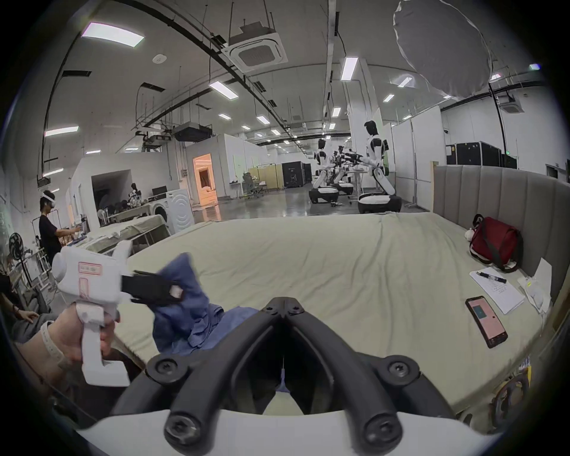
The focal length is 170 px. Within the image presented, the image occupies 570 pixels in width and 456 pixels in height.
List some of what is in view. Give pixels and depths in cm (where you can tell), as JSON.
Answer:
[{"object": "notepad", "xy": [496, 291]}, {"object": "person", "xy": [49, 227]}, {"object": "phone", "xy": [485, 321]}, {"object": "grey padded headboard", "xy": [499, 191]}, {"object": "shirt", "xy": [191, 312], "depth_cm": 25.6}, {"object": "red bag", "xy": [494, 243]}]

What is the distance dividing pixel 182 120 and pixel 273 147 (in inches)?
186.85

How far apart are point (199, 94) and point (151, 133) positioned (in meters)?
3.483

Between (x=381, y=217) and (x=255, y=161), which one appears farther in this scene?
(x=255, y=161)

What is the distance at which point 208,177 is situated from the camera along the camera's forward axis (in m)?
7.321

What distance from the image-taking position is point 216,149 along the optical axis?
6568mm

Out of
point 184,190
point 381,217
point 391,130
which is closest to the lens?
point 381,217

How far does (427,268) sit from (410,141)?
11.289 feet

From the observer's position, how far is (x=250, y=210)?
4440 millimetres

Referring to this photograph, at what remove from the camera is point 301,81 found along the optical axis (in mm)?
5293

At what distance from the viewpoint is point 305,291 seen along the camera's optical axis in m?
0.430

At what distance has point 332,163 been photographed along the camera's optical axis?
3.627 meters

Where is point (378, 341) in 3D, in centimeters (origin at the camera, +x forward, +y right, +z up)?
(24.1, 17.8, -21.5)

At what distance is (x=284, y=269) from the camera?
21.59 inches

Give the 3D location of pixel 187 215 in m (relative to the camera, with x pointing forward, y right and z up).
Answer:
(2.770, -1.801, 0.243)

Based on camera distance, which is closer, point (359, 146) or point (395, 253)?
point (395, 253)

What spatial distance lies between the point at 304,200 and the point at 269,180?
3603mm

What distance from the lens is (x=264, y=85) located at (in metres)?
5.578
